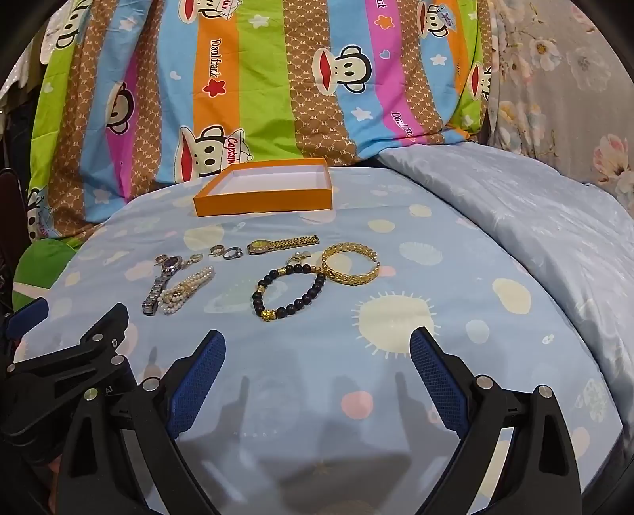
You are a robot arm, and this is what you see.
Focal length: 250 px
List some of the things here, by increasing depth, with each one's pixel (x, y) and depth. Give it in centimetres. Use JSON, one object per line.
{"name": "light blue blanket", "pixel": [322, 409], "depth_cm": 13.0}
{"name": "black bead bracelet", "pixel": [267, 315], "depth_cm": 18.3}
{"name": "pearl bracelet", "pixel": [171, 300], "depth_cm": 19.4}
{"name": "gold bangle", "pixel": [337, 277], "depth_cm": 21.8}
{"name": "silver wristwatch", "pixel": [170, 266], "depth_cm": 23.7}
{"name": "gold wristwatch", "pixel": [258, 247], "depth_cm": 25.9}
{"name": "orange box", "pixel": [302, 184], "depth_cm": 43.4}

